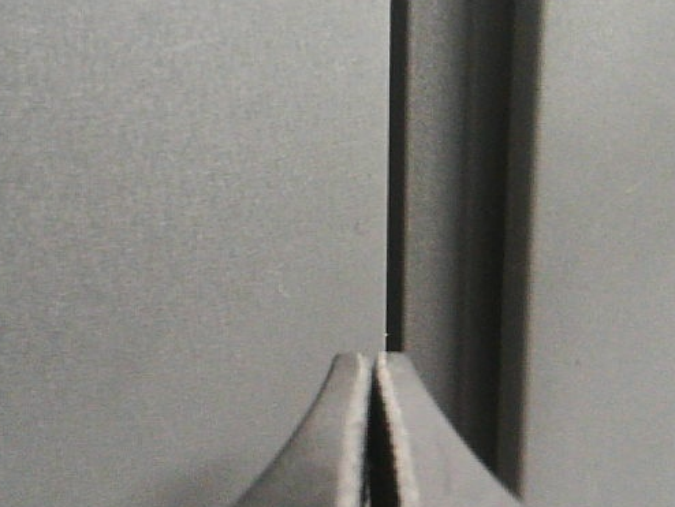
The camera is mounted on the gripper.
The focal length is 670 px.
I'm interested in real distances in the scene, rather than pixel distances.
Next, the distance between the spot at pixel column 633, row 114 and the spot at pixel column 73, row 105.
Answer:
170mm
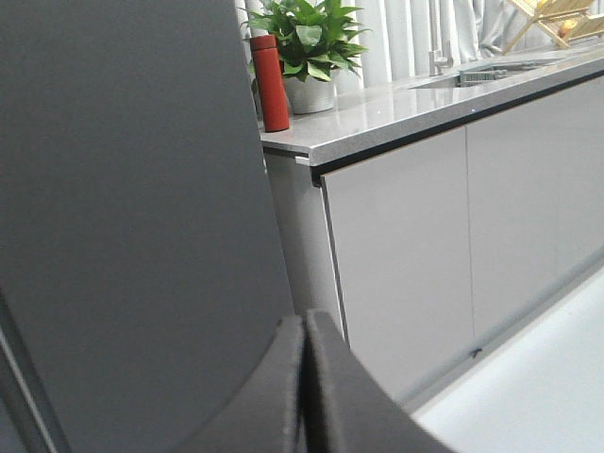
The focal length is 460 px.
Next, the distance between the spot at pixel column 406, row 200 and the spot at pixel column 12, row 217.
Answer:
820mm
